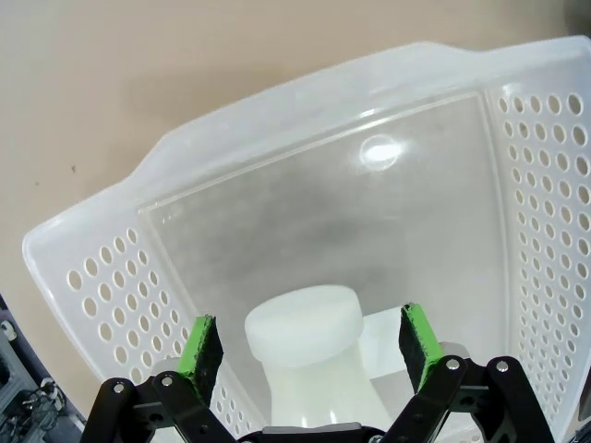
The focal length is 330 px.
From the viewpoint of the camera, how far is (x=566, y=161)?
10.3cm

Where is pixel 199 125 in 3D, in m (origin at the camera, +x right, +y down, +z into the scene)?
(-0.023, -0.024, 0.078)

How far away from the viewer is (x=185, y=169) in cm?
8.3

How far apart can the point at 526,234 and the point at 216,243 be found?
6.46 inches

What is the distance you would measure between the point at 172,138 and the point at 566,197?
0.150m

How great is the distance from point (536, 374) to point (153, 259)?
0.795 feet

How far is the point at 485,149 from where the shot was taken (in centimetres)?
15.1

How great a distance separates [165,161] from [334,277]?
0.115 m

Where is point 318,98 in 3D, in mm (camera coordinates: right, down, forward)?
(5, -30, 75)

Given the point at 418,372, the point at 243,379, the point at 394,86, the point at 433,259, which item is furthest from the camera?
the point at 243,379

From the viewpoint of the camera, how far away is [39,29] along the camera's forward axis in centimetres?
12.8

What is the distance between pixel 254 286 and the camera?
0.571ft

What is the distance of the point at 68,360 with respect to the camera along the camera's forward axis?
0.198 m

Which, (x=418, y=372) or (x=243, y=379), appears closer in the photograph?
(x=418, y=372)

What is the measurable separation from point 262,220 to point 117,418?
0.363ft

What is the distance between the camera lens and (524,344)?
17.5 cm

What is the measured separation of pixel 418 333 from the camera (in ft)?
0.379

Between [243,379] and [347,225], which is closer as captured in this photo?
[347,225]

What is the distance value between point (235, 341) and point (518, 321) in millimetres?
180

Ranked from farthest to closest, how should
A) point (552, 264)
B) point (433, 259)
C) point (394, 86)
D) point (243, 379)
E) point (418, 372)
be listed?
point (243, 379) → point (433, 259) → point (552, 264) → point (418, 372) → point (394, 86)

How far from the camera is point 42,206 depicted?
0.162 meters

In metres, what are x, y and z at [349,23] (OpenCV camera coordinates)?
(0.025, -0.093, 0.134)
